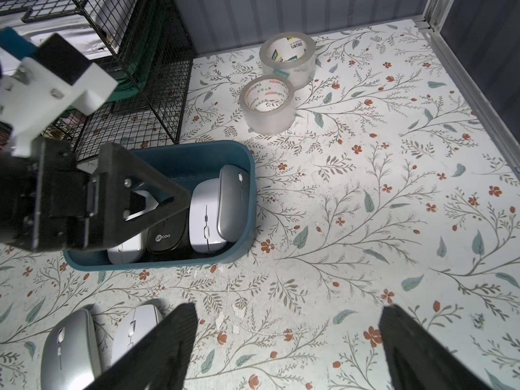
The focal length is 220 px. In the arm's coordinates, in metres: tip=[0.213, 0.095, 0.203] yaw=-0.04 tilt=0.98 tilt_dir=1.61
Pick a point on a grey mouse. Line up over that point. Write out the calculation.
Grey mouse: at (68, 351)
Going straight down, the gripper lands at: (309, 320)
Error right in the picture ≈ -0.283 m
Error up in the picture ≈ -0.033 m
Picture right, in the arm's axes = (cos(yaw), sin(yaw)) = (cos(-0.04), sin(-0.04)) = (0.999, -0.040)
Picture up, in the arm's axes = (-sin(yaw), cos(yaw)) = (0.040, 0.999)
Move = error right × picture right + error up × picture up = -0.283 × (0.999, -0.040) + (-0.033) × (0.040, 0.999) = (-0.284, -0.022) m
Target = tip + move = (0.213, 0.095) + (-0.284, -0.022) = (-0.071, 0.073) m
Distance to move = √((-0.284)² + (-0.022)²) = 0.285 m
Already lined up (within 0.02 m)? 0.285 ≥ 0.02, so no
